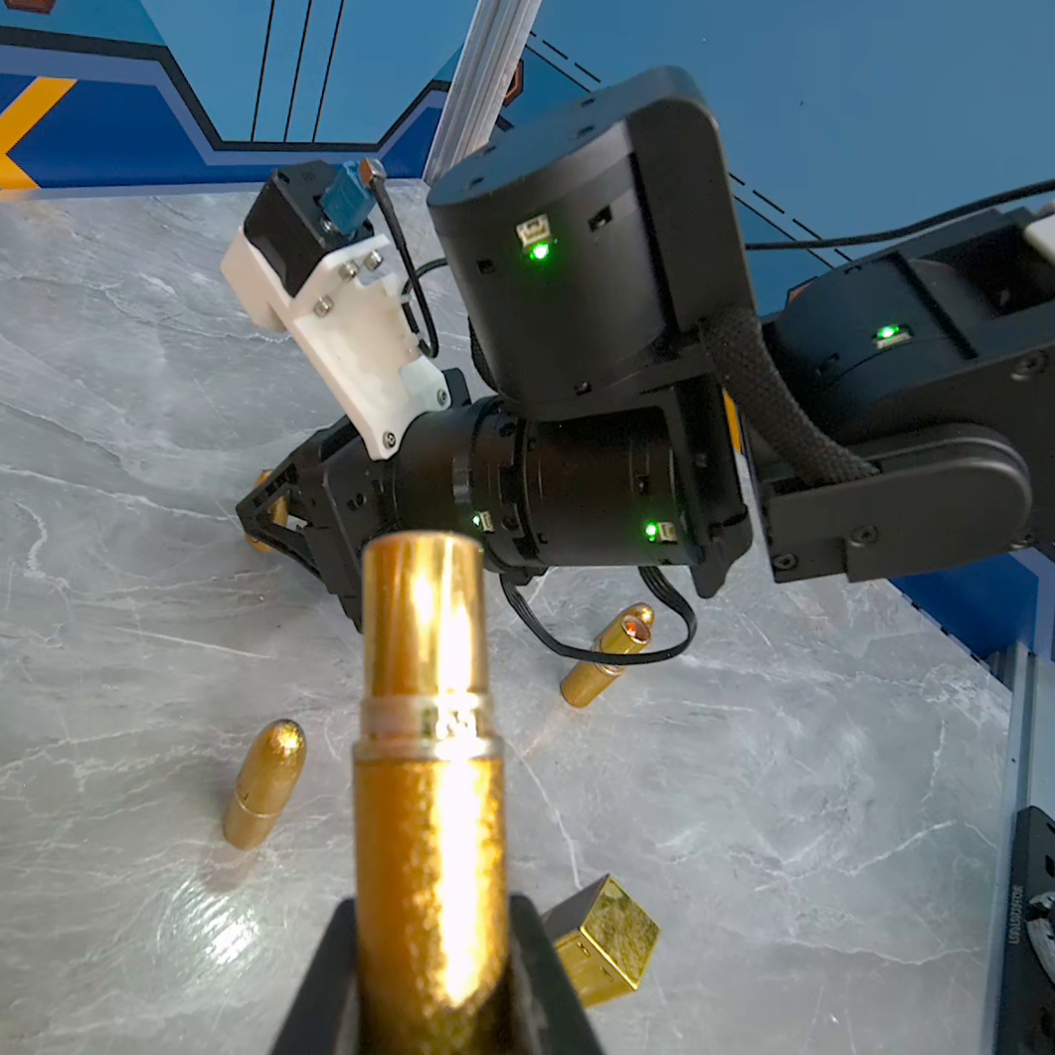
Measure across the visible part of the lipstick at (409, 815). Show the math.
Physical size ≈ 1.7 cm
Opposite edges: (354, 817), (504, 813)
Size in the image = √((504 − 354)² + (817 − 813)²) = 150 px
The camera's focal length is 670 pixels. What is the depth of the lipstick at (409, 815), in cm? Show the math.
Distance from the camera = focal length × physical size ÷ size in the image = 670 × 1.7 ÷ 150 = 7.6 cm
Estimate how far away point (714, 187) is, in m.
0.151
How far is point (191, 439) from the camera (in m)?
0.369
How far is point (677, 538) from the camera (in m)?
0.198
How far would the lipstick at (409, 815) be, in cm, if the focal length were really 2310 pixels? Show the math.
Distance from the camera = focal length × physical size ÷ size in the image = 2310 × 1.7 ÷ 150 = 26.2 cm
